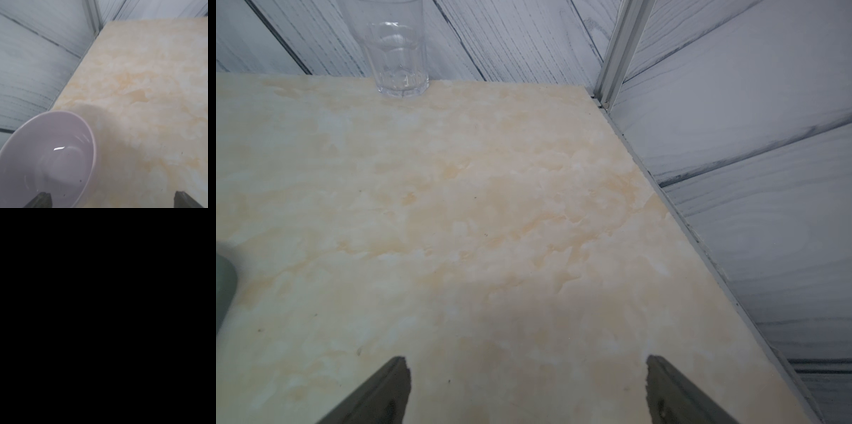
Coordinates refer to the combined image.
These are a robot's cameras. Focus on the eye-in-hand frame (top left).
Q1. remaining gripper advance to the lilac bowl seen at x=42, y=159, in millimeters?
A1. 72 mm

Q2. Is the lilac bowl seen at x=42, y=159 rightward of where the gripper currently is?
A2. nope

